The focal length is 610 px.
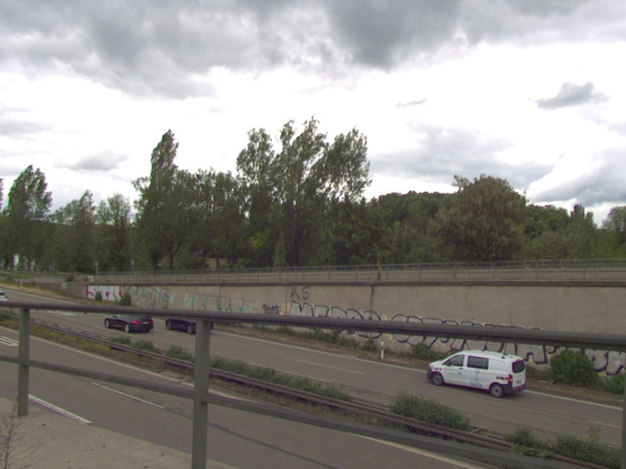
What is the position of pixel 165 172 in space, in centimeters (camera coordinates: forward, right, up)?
(7239, -1765, 718)

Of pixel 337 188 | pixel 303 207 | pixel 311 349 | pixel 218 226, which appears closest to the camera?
pixel 311 349

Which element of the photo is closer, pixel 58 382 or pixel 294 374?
pixel 58 382

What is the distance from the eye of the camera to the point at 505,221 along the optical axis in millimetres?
47490

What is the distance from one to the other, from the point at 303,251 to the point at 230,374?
130 feet

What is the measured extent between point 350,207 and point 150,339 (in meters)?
22.3

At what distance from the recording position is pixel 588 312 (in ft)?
105

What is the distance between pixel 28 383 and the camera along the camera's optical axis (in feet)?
90.1

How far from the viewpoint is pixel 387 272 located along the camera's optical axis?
157ft

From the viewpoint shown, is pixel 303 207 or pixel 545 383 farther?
pixel 303 207

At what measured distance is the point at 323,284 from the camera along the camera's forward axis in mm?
43521

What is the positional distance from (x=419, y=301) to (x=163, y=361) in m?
16.4

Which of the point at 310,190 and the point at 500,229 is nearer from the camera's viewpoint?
the point at 500,229

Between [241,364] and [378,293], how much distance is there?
14709mm

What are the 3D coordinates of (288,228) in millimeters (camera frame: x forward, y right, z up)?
(65306, -2658, 603)

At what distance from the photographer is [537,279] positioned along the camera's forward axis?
40.2 metres

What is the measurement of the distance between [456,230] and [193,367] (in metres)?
24.0

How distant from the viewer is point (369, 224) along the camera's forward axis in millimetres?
54433

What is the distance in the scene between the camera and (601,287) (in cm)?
3155

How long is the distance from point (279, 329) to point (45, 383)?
20891mm

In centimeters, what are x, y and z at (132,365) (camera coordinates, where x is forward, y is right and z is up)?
(3261, -987, -694)

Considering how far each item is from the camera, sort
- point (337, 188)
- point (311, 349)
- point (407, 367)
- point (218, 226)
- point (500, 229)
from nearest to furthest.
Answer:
point (407, 367) → point (311, 349) → point (500, 229) → point (218, 226) → point (337, 188)

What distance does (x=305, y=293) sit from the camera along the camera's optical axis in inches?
1771
